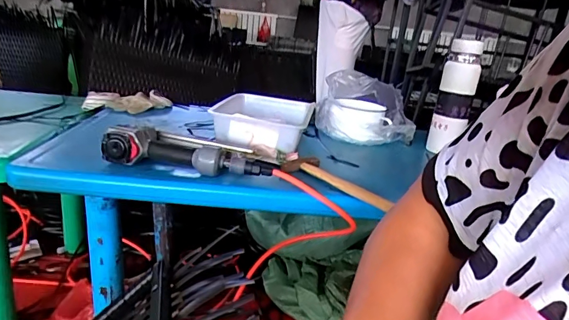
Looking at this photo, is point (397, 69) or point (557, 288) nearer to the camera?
point (557, 288)

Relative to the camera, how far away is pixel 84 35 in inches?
66.30

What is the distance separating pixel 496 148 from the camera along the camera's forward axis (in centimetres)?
26.4

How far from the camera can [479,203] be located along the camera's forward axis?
0.918ft

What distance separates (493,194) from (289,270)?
102.5 cm

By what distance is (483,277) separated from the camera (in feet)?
0.734

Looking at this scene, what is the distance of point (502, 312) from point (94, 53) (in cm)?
179.0

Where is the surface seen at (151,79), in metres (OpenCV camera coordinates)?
(-0.595, -0.360, 1.813)

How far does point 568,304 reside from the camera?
0.548 ft

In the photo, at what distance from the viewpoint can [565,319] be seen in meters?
0.167

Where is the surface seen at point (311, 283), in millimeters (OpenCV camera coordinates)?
(74, 335, 1107)

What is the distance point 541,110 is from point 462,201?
0.277 feet

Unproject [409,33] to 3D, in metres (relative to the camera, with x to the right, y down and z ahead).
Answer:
(0.542, -0.550, 1.763)

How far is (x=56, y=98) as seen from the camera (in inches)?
47.27

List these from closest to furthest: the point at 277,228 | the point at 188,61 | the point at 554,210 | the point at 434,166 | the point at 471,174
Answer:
1. the point at 554,210
2. the point at 471,174
3. the point at 434,166
4. the point at 277,228
5. the point at 188,61

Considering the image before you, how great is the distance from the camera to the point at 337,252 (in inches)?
48.26

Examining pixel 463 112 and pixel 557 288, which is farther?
pixel 463 112

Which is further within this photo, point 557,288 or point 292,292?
point 292,292

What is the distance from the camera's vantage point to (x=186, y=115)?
1109mm

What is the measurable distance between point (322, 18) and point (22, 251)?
1550 mm

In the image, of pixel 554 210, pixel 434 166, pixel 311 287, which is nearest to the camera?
pixel 554 210

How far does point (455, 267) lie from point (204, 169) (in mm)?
477

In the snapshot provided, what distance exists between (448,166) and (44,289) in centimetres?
121.6
